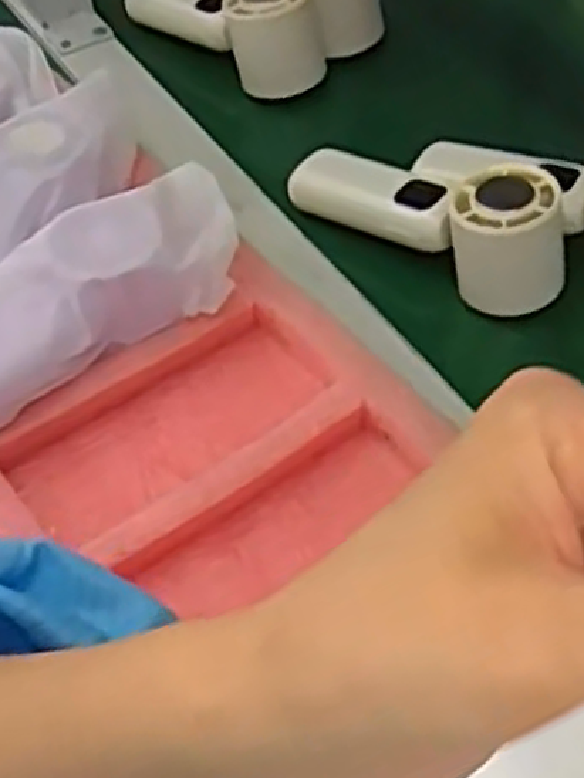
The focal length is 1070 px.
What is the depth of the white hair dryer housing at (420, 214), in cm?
55.1
